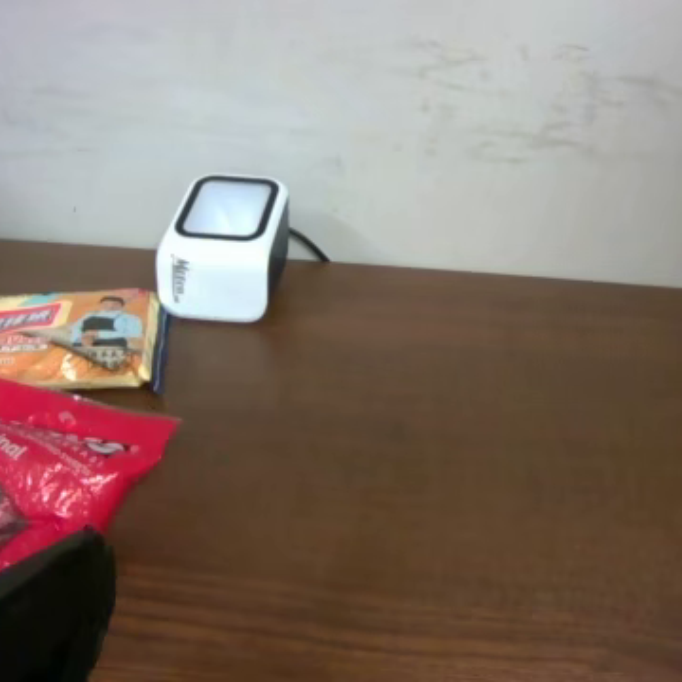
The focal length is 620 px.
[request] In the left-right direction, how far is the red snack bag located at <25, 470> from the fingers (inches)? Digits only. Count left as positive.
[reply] 6.9
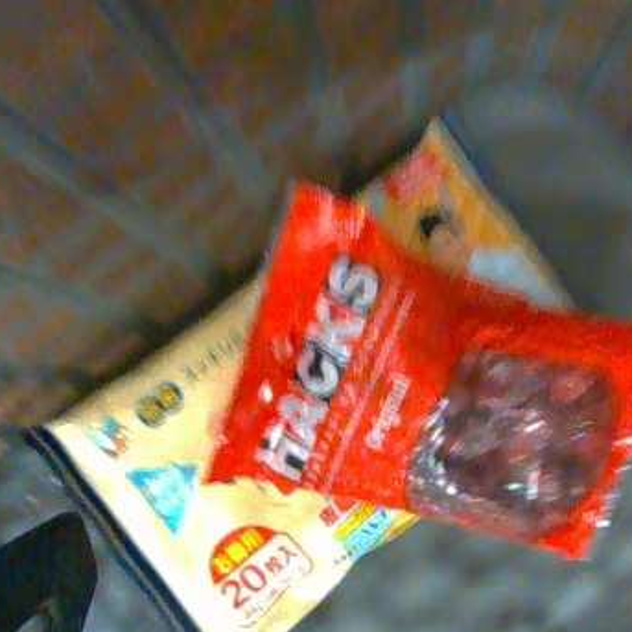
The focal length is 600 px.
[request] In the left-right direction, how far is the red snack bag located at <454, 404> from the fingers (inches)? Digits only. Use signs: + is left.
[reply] -0.9
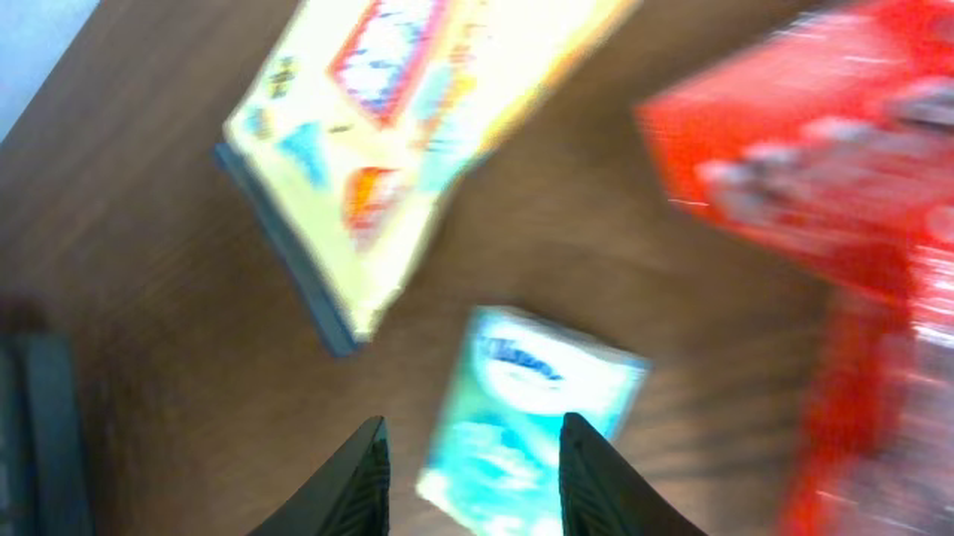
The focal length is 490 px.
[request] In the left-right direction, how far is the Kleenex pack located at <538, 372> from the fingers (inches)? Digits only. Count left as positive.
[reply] -0.8
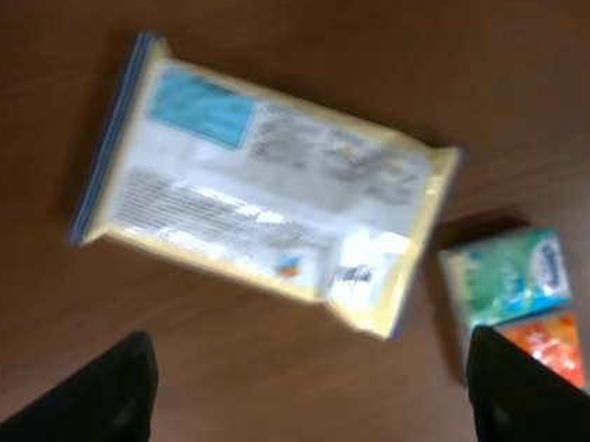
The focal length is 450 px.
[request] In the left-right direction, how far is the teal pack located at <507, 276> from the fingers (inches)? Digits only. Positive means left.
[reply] -4.9
